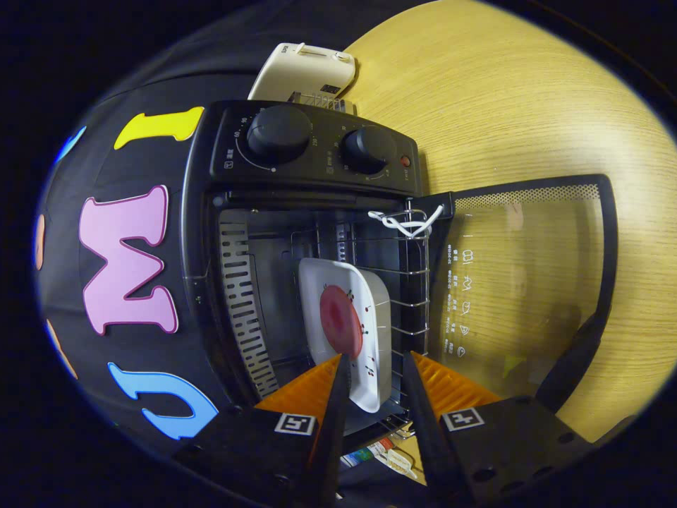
Prompt: what is distance of pixel [448, 335] to the camera
Response: About 0.155 m.

Prompt: How far away does pixel [345, 173] sit from the point where this was shot?
Response: About 0.135 m.

Prompt: How far away from the viewer does the black toaster oven at [312, 152] sit?
Response: About 0.124 m.

Prompt: Pixel [367, 149] is further than pixel [186, 224] by how much?
Response: About 0.024 m.

Prompt: Okay, pixel [495, 173] versus pixel [538, 289]: which one's closer to the camera?
Response: Pixel [538, 289].

Prompt: Not the pixel distance, the real one: how far is pixel [495, 173] from the black toaster oven at [312, 152]?
Response: About 0.122 m.

